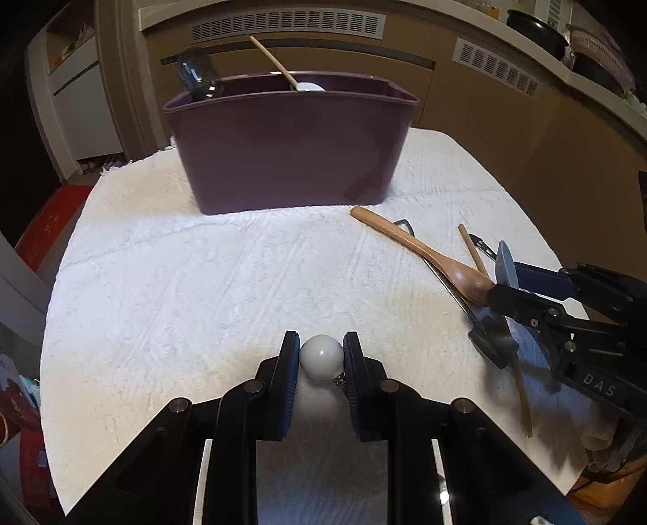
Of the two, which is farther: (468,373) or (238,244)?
(238,244)

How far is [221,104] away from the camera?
12.4 cm

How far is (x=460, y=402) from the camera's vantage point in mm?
65

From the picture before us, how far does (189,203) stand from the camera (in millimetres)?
211

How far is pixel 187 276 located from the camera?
16.8 cm

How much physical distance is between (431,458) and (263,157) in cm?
19.4

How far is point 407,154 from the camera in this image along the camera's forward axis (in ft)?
0.955

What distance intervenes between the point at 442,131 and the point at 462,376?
729mm

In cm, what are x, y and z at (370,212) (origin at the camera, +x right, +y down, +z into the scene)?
(4.2, -5.4, 20.8)

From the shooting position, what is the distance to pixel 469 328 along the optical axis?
163mm

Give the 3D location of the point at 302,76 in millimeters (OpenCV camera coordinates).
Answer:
(-18, -182, 174)

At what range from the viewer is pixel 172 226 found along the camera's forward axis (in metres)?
0.194

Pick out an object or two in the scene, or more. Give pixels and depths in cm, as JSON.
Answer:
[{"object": "metal spatula", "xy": [491, 339], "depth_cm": 15.4}, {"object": "wooden-handled utensil", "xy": [279, 66], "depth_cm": 16.0}, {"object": "wooden spoon", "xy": [429, 255], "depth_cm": 19.0}, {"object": "dark spoon", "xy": [198, 79], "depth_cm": 14.1}, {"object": "white towel", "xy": [202, 291], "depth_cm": 16.3}, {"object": "purple utensil caddy", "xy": [287, 141], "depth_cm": 16.0}]

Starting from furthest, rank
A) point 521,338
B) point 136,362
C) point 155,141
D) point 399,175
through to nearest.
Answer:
1. point 155,141
2. point 399,175
3. point 521,338
4. point 136,362

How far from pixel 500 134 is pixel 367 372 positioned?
0.835 m

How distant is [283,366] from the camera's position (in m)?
0.091

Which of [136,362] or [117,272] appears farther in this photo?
[117,272]

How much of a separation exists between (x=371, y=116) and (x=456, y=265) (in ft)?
0.435
